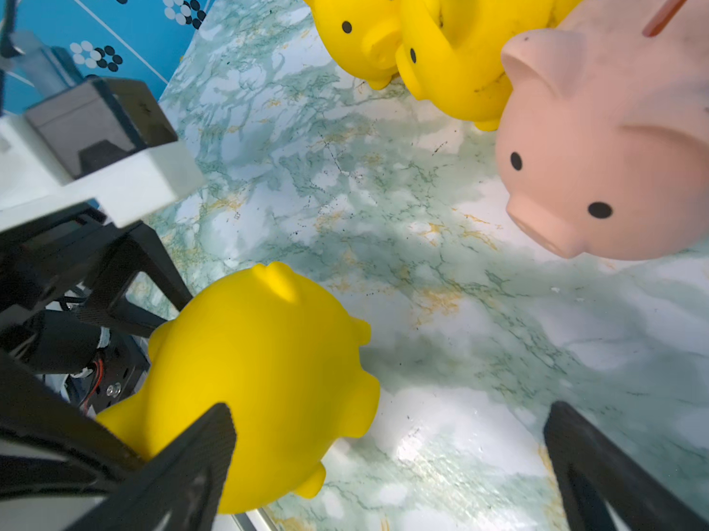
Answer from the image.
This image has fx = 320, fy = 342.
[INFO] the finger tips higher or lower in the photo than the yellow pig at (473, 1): lower
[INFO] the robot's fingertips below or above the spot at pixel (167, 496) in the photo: above
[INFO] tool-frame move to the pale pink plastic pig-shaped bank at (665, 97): right 8.5 cm, up 8.0 cm, forward 4.3 cm
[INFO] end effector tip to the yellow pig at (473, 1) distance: 17.9 cm
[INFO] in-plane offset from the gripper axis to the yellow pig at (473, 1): right 4.4 cm, up 11.5 cm
